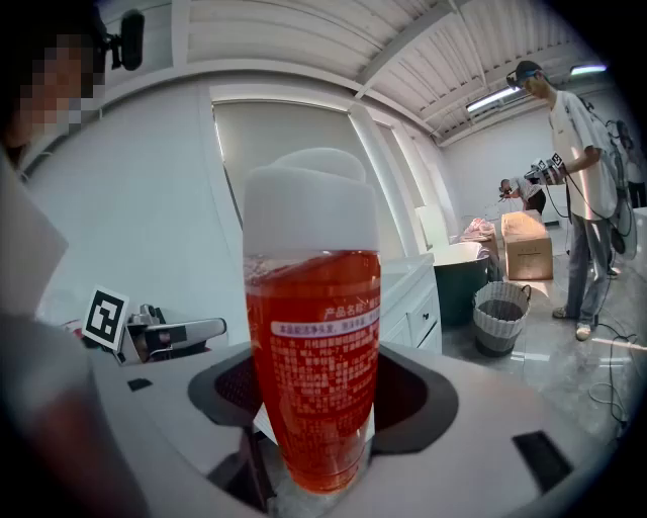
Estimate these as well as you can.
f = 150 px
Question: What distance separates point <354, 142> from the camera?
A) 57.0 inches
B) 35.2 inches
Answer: A

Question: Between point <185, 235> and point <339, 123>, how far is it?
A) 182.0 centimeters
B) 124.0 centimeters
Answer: A

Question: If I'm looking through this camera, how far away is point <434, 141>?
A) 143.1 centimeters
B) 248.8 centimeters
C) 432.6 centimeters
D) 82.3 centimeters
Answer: B

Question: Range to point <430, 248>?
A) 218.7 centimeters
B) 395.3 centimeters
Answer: A

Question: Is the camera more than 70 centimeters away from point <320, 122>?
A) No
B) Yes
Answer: B

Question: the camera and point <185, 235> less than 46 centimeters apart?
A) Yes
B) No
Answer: B

